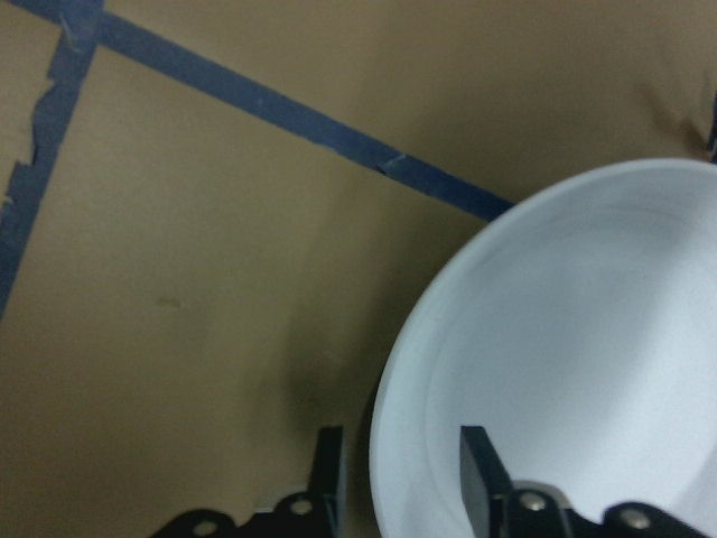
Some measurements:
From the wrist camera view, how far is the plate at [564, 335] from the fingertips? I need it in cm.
9.1 cm
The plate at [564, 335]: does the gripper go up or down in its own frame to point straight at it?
up
